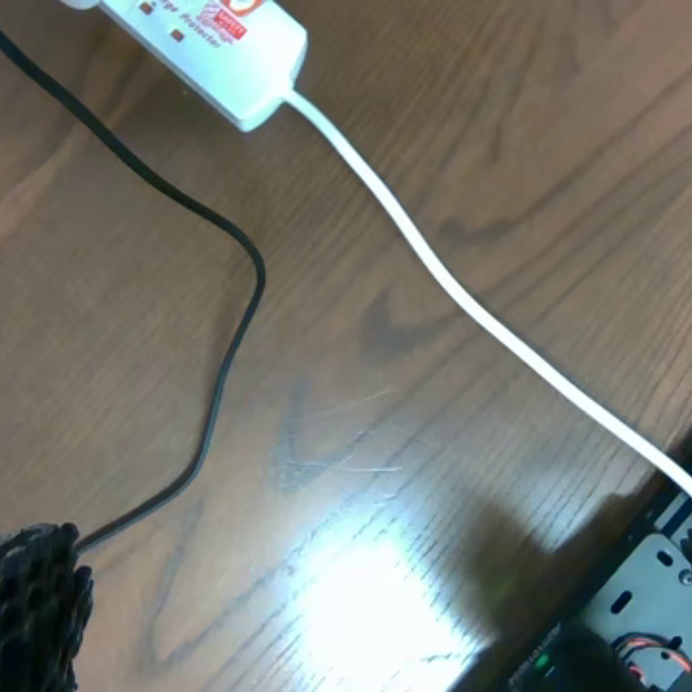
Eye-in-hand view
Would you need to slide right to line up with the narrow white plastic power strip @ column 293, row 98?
No
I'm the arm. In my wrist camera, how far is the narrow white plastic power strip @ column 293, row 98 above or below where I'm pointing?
Up 5.1 cm
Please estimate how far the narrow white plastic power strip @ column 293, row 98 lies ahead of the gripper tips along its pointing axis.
30.6 cm
